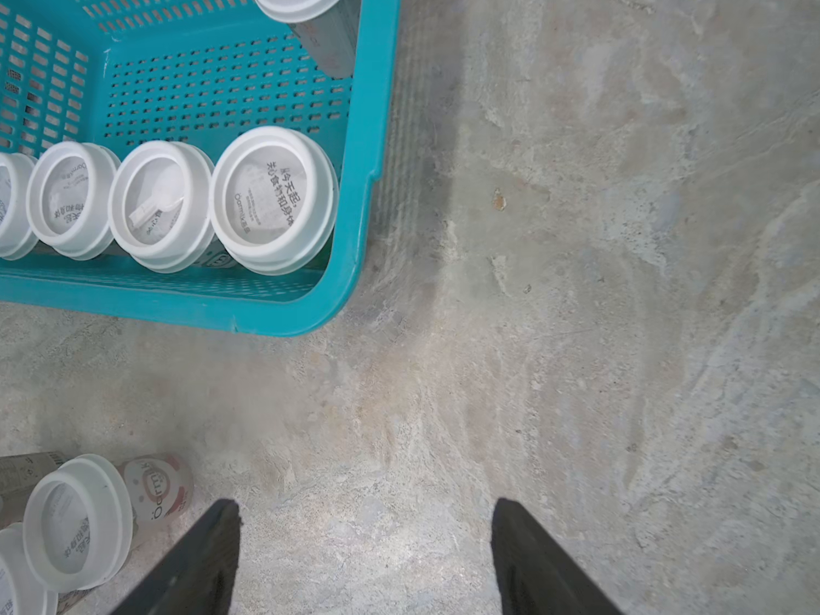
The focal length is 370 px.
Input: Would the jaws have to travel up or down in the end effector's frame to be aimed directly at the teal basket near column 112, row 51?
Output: Up.
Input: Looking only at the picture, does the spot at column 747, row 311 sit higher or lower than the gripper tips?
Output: Higher.
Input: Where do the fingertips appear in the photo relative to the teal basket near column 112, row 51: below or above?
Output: Below.
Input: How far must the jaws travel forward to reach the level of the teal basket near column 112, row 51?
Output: 35.0 cm.
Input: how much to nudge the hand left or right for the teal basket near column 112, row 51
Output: 24.5 cm left.
